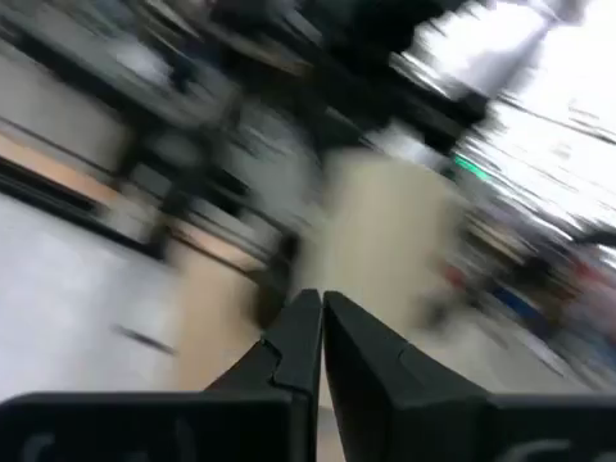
[request] Identify whichever of point 170,217 and point 298,336 lies farther from the camera.
[reply] point 170,217
[request] Quick one: depth of point 342,68, in m?
[reply] 0.255 m
[request] What is the distance between the camera and point 168,239, in m?
[reply] 0.741 m
[request] Is point 261,321 nearer the camera than point 311,357, or is it the reverse?
[reply] point 311,357
[request] How far back from the lens is point 276,22, in m?
[reply] 0.244 m
[request] what's the real distance point 168,239 to point 170,217
Measure in m.
[reply] 0.053 m
